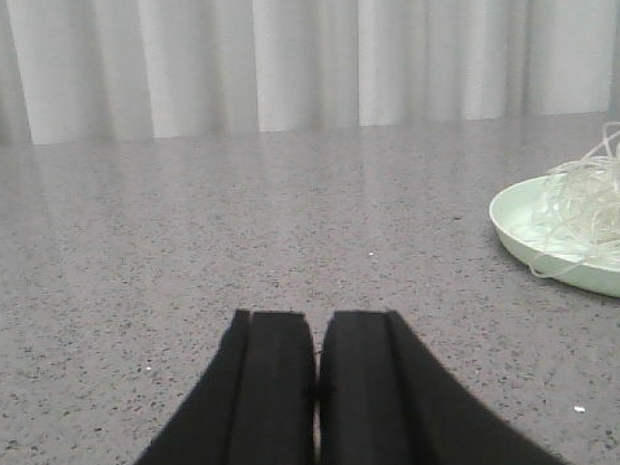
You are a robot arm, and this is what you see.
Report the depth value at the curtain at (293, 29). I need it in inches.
30

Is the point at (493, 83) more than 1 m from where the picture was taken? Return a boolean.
false

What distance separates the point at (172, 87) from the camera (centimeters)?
78

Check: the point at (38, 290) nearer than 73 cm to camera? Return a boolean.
true

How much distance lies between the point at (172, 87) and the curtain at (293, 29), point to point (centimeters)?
16

